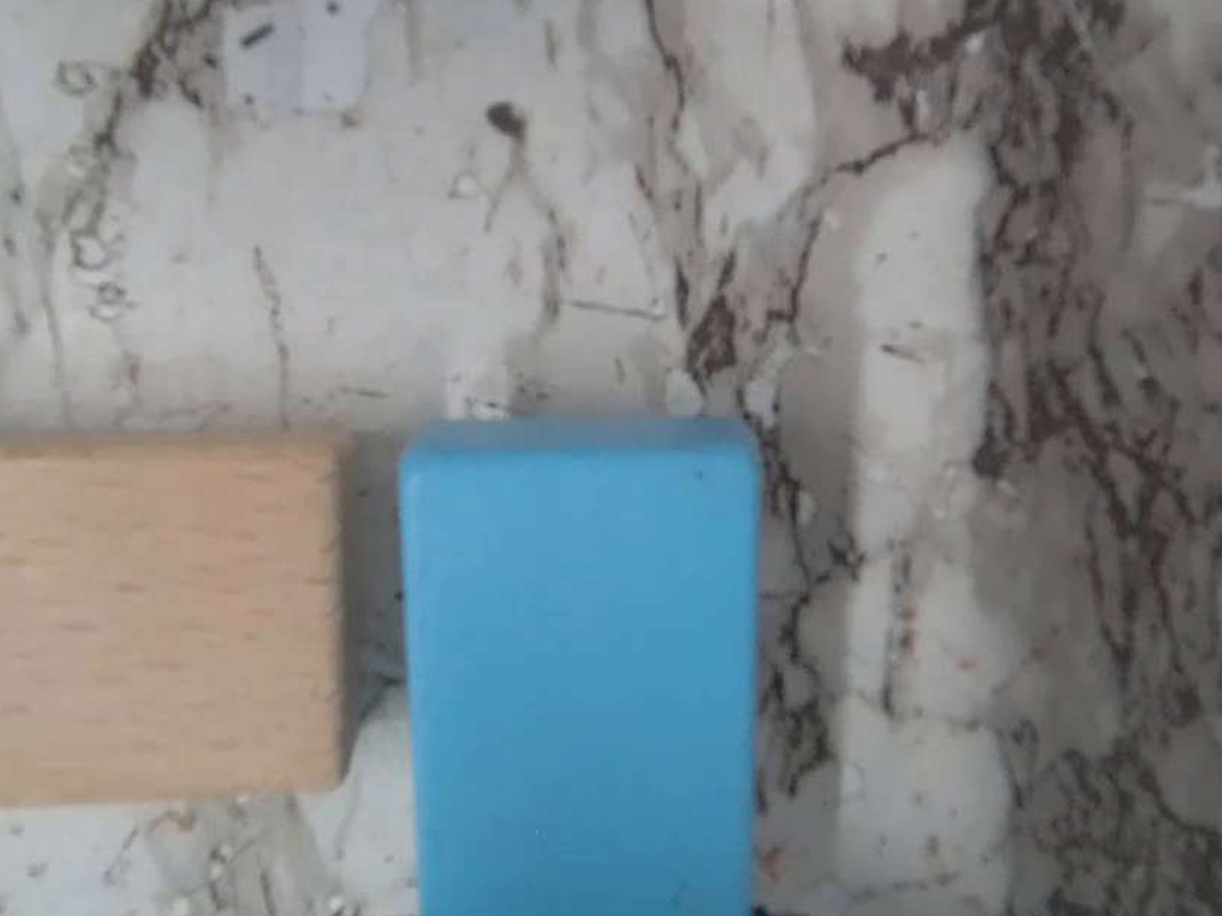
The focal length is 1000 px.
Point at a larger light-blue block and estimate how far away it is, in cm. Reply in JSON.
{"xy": [575, 527], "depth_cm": 8.2}
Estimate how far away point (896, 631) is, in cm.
10.9
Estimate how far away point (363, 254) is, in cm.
10.0
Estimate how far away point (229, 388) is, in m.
0.100
